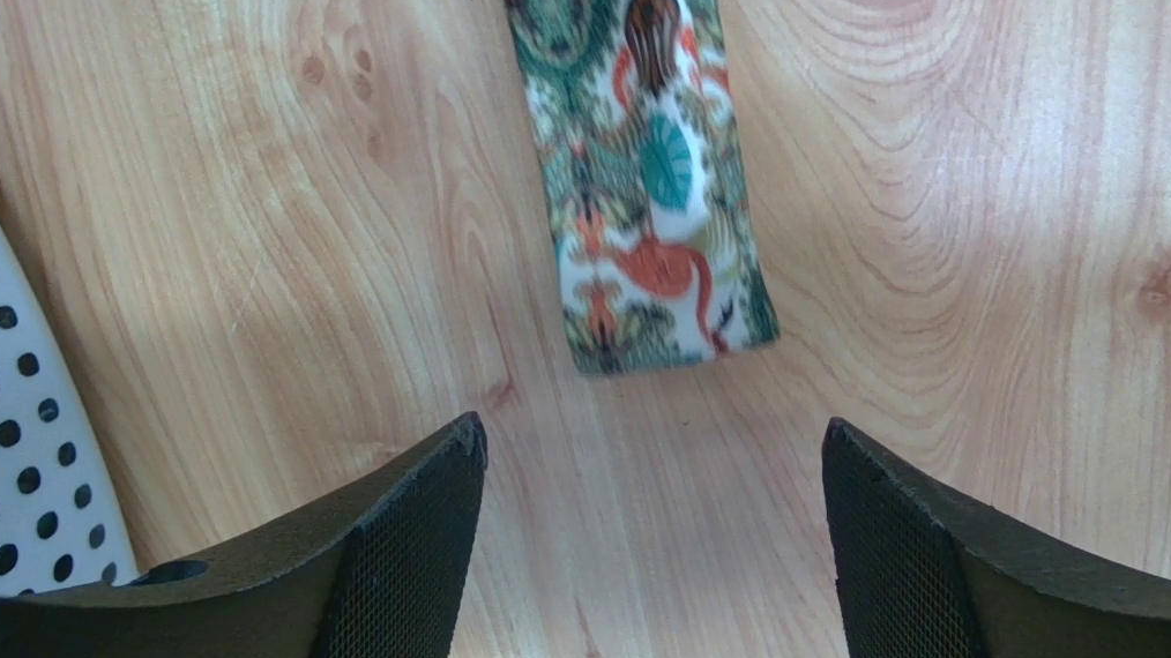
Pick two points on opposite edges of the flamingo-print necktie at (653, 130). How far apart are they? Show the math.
Physical span ≈ 3.7 cm
Opposite edges: (538, 153), (733, 115)
Span in the image = √((733 − 538)² + (153 − 115)²) = 199 px
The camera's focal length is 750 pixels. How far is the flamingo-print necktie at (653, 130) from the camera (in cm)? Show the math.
Distance from the camera = focal length × physical span ÷ span in the image = 750 × 3.7 ÷ 199 = 13.9 cm
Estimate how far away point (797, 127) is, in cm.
14.5
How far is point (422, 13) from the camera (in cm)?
14.6
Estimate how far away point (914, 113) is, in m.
0.142
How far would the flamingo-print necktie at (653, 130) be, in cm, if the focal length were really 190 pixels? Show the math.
Distance from the camera = focal length × physical span ÷ span in the image = 190 × 3.7 ÷ 199 = 3.5 cm
